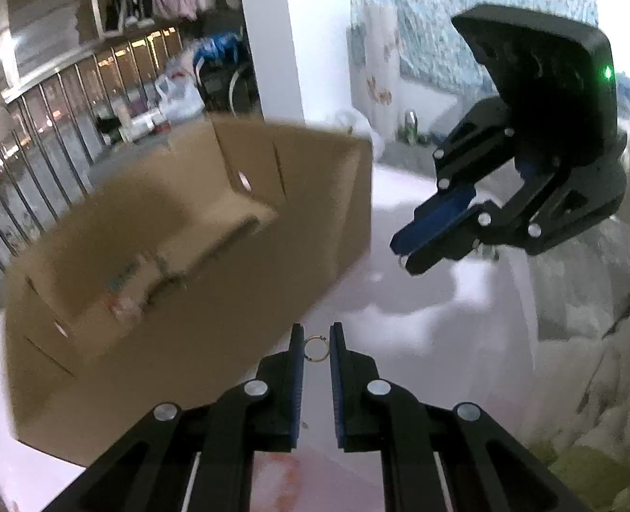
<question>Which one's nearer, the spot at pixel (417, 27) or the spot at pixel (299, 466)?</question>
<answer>The spot at pixel (299, 466), I think.</answer>
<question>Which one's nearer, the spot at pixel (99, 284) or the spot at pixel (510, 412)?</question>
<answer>The spot at pixel (510, 412), I think.</answer>
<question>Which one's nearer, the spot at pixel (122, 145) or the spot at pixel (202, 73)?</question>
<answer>The spot at pixel (122, 145), I think.</answer>
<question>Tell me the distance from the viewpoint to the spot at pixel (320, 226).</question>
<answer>Roughly 0.188 m from the viewpoint.</answer>
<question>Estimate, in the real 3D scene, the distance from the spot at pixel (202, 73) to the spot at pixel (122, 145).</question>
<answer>Roughly 0.666 m.</answer>
